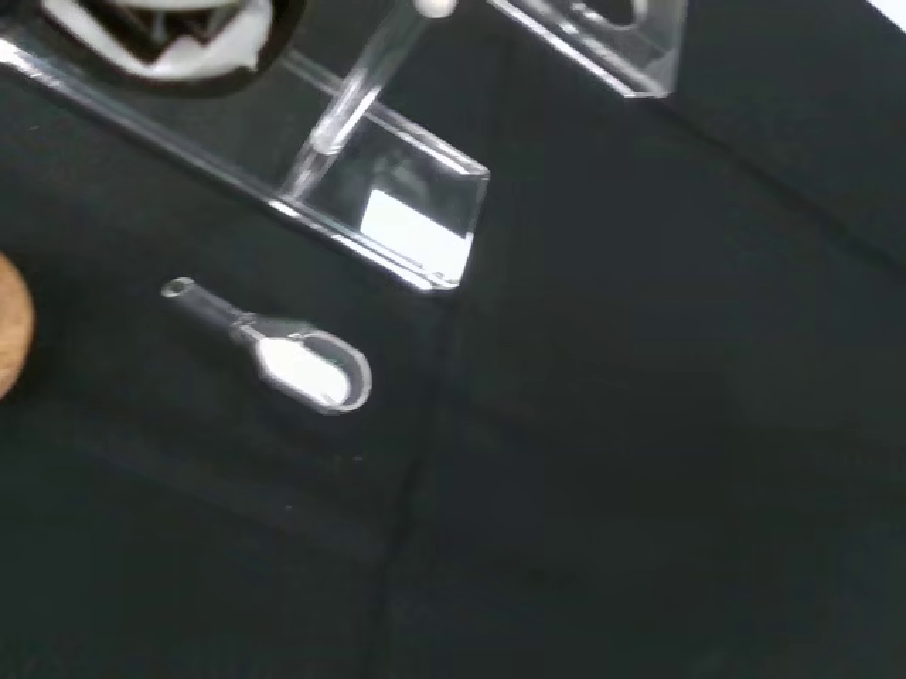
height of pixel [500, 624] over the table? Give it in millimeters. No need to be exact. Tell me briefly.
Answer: Measured up from the table, pixel [500, 624] is at 0mm.
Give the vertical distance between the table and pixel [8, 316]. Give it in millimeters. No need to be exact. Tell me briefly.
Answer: Pixel [8, 316] is 30mm above the table.
